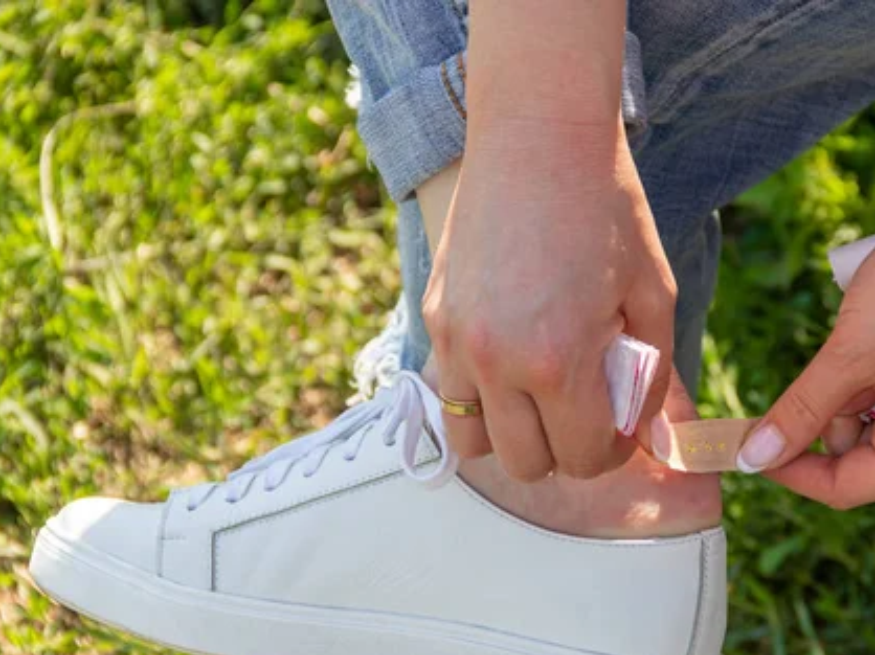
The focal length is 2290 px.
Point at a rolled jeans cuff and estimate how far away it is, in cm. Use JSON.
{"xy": [442, 116], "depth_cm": 80.3}
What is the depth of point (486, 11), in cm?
74.7
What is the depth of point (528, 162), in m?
0.736
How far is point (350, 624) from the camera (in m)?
0.915
